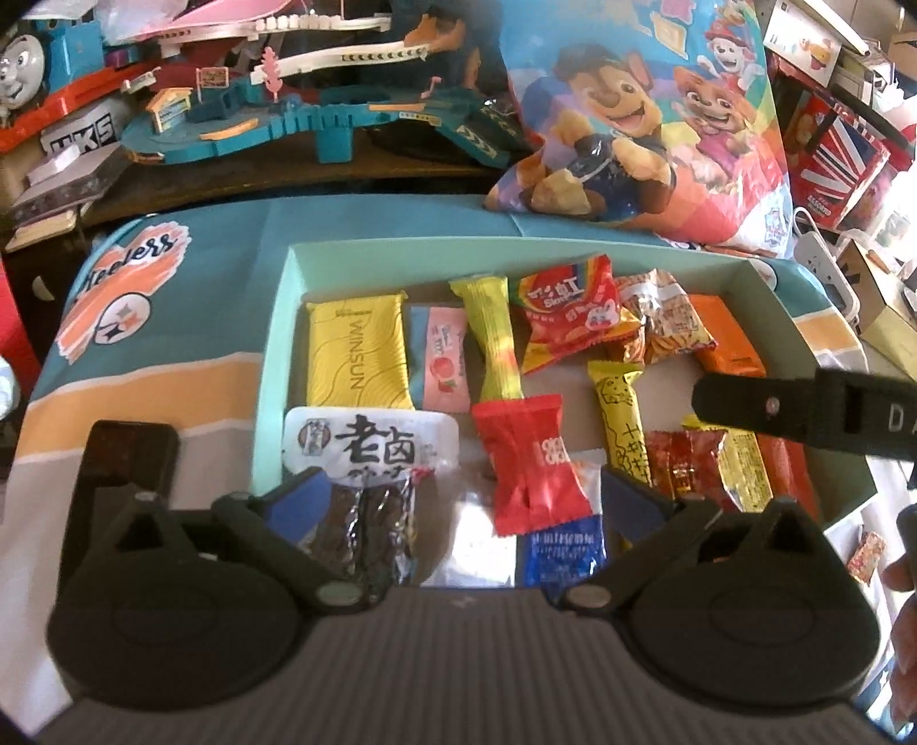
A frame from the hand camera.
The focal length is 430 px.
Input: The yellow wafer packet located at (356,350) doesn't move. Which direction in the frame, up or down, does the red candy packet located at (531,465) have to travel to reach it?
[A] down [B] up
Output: [B]
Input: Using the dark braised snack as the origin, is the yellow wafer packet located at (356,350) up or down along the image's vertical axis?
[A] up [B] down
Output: [A]
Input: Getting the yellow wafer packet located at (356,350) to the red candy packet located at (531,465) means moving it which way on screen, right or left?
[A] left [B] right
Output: [B]
